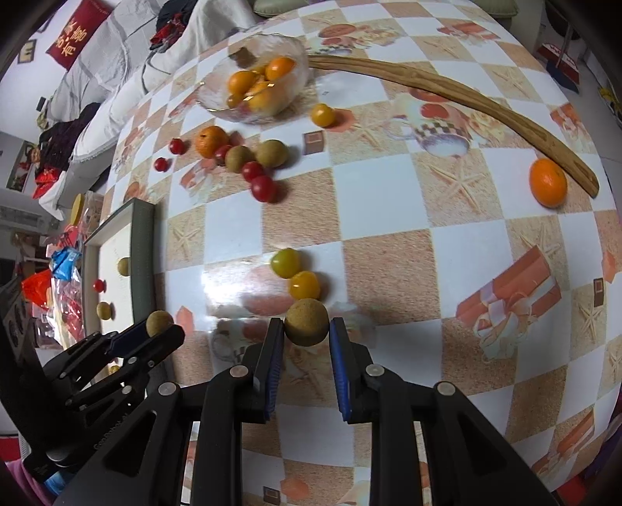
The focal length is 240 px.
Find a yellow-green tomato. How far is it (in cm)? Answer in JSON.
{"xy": [286, 260], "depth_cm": 17.1}
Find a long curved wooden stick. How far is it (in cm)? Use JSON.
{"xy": [396, 72], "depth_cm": 16.3}
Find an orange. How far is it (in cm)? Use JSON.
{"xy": [279, 65], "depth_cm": 18.0}
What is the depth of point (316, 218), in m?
0.184
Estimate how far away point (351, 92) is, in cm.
18.6
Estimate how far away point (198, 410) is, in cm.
6.1
